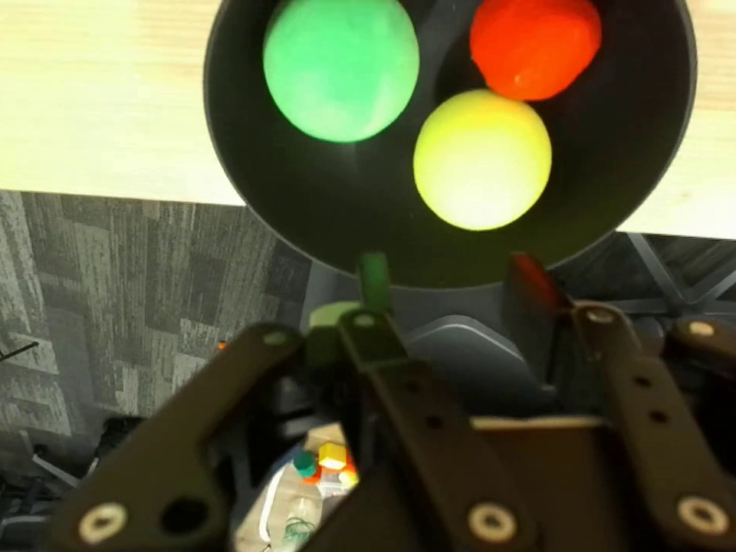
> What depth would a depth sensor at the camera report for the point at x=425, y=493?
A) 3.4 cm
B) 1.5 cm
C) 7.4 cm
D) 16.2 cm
C)
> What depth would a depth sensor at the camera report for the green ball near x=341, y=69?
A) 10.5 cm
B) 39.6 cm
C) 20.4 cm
C)
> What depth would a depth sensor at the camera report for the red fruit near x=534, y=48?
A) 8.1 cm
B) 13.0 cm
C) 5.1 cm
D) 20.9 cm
D)
